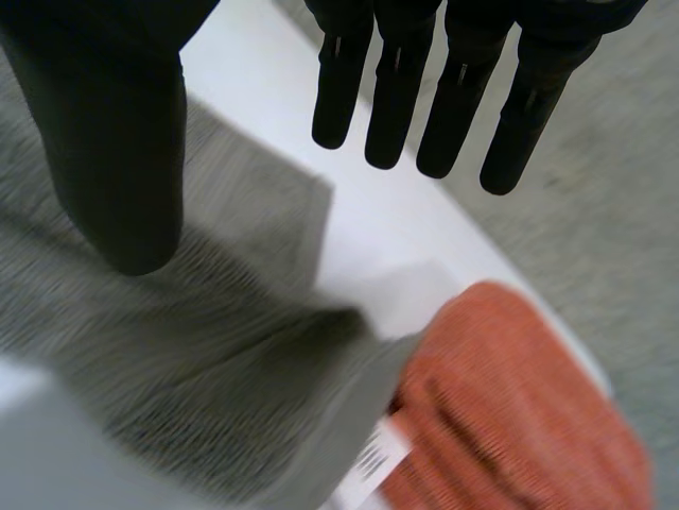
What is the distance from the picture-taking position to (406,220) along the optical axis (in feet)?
1.378

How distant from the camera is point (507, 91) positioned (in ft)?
1.635

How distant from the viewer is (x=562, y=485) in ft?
0.580

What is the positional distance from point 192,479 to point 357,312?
14.6 cm

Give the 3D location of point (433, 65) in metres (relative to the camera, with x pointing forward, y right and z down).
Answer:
(0.527, 0.124, -0.236)

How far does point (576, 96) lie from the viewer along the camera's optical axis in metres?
0.466

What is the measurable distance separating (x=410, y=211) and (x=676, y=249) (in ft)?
1.013

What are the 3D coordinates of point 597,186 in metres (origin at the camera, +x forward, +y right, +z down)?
(0.484, 0.306, -0.076)

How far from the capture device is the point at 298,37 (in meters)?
0.552

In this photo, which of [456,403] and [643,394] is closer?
[456,403]

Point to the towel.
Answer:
(160,351)

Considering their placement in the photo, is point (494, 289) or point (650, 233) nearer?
point (494, 289)

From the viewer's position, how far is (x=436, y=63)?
52.5 cm

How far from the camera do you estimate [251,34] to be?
46.1 cm

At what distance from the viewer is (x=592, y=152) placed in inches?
18.72

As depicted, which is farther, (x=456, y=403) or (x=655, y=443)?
(x=655, y=443)

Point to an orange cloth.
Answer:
[509, 403]

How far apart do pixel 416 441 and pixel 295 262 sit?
13.1 centimetres

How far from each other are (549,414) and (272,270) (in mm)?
179
